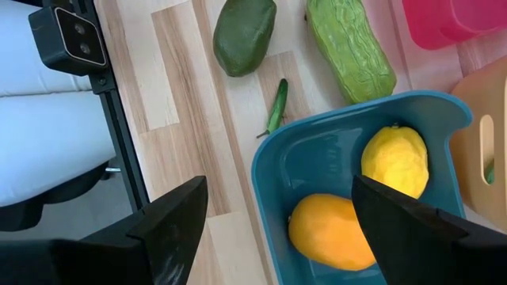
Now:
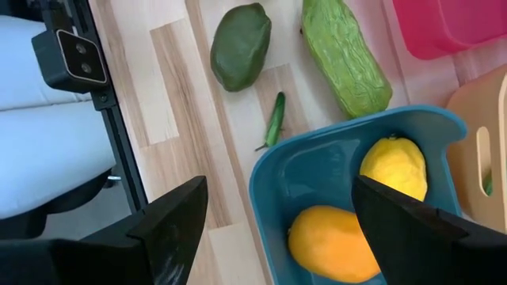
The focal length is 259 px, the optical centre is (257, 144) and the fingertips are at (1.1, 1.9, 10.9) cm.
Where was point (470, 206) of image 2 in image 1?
[471, 196]
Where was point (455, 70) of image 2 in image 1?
[459, 61]
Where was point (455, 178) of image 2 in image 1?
[456, 167]
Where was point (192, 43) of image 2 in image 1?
[194, 27]
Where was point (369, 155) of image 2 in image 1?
[371, 144]
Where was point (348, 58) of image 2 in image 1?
[353, 44]
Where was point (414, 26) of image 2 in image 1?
[421, 14]
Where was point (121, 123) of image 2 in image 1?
[120, 108]
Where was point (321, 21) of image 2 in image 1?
[327, 6]
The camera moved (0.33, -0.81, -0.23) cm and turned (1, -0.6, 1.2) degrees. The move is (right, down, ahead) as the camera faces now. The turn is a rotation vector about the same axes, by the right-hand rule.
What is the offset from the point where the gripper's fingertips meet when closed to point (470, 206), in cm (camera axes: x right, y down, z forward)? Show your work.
In image 1: (471, 196)
Lens distortion: small
Without the rotation = (471, 196) rotated by (-1, 0.6, -1.2) degrees = (477, 197)
Parallax in y = 197 - 206 = -9 px, too small to triangulate
Depth by eye ≈ 19.6 cm
Right of the camera ≈ 16.4 cm
Down from the camera ≈ 4.7 cm
Offset = (right, down, depth) - fingertips = (16.4, 4.7, 19.6) - (1.1, 1.9, 10.9) = (15.3, 2.8, 8.7) cm
Is that point where the fingertips would close? no
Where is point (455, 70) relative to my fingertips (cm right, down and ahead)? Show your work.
In image 1: (459, 61)
Lens distortion: small
Without the rotation = (459, 61) rotated by (-1, 0.6, -1.2) degrees = (461, 61)
Parallax in y = 61 - 70 = -9 px, too small to triangulate
Depth by eye ≈ 22.6 cm
Right of the camera ≈ 17.6 cm
Down from the camera ≈ -6.5 cm
Offset = (right, down, depth) - fingertips = (17.6, -6.5, 22.6) - (1.1, 1.9, 10.9) = (16.5, -8.4, 11.7) cm
Is that point where the fingertips would close? no
